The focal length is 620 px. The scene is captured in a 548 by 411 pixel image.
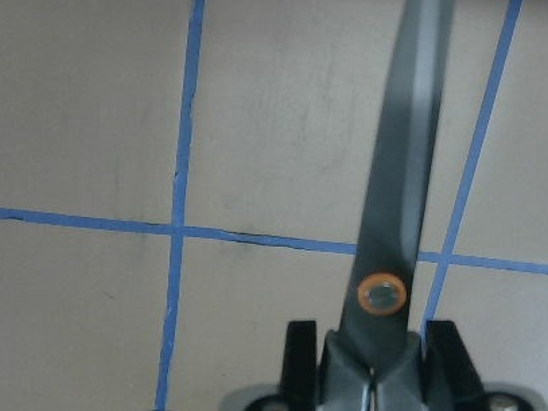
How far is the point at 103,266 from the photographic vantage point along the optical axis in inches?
20.81

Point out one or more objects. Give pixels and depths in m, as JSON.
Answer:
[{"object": "blades", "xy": [411, 130], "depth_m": 0.132}]

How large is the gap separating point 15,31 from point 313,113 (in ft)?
0.73

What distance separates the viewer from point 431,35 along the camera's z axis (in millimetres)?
125

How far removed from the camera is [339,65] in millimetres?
473

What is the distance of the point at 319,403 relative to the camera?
0.15 metres

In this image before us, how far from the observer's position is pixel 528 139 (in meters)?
0.50

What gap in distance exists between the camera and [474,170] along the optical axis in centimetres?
51.1

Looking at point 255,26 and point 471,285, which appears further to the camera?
point 471,285

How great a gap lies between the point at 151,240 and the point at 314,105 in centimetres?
17.3

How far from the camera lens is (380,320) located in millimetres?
146

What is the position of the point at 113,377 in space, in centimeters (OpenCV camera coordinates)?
(-14.1, 15.2, 57.1)

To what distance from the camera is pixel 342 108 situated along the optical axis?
0.49 metres

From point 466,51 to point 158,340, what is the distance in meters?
0.35

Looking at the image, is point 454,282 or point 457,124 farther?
point 454,282

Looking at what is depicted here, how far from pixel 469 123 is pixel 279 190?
164mm

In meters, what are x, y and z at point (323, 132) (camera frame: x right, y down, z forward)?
(0.040, -0.058, 0.493)

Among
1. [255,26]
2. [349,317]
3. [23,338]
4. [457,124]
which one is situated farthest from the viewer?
[23,338]
